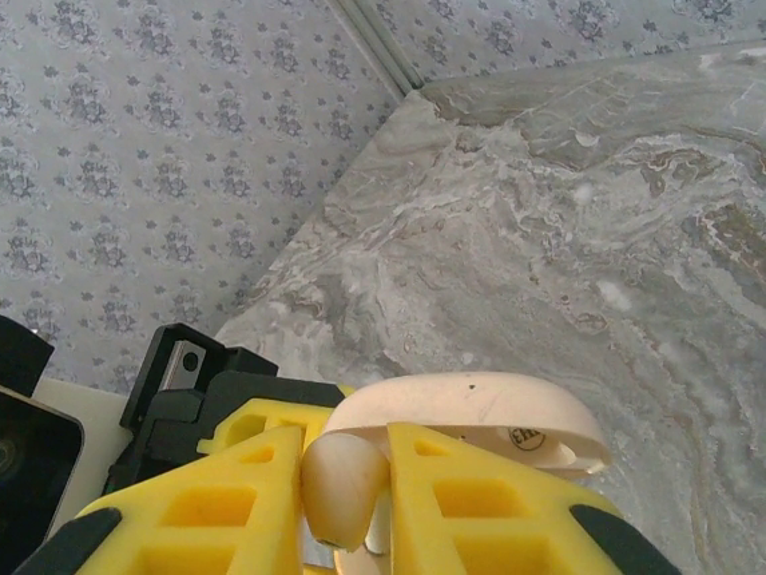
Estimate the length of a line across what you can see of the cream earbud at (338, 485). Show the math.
Physical size: about 1.8 cm
Edges: (315, 538), (361, 436)
Size in the image = sqrt((361 - 315)^2 + (538 - 436)^2) = 112 px
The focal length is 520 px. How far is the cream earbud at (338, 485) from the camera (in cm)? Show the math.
Distance = focal length * physical size / size in the image = 520 * 1.8 / 112 = 8.4 cm
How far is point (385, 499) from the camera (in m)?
0.09
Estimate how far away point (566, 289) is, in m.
0.39
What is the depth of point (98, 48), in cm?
59.5
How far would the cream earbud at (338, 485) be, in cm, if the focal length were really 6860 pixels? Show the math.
Distance = focal length * physical size / size in the image = 6860 * 1.8 / 112 = 110.2 cm
